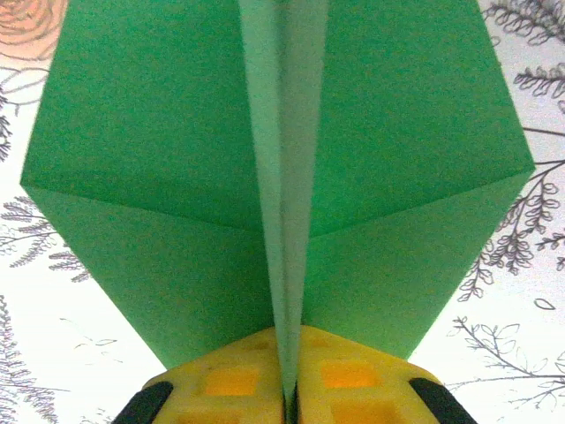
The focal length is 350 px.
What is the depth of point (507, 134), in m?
0.08
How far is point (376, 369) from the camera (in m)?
0.07
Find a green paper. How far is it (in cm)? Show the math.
Location: (218, 141)
Edge pixels: (34, 200), (511, 200)
Size in pixels = 511 - 34 = 477 px
Actual size ~ 11.2 cm
Depth = focal length * actual size / size in pixels = 350 * 11.2 / 477 = 8.2 cm
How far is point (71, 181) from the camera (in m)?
0.08
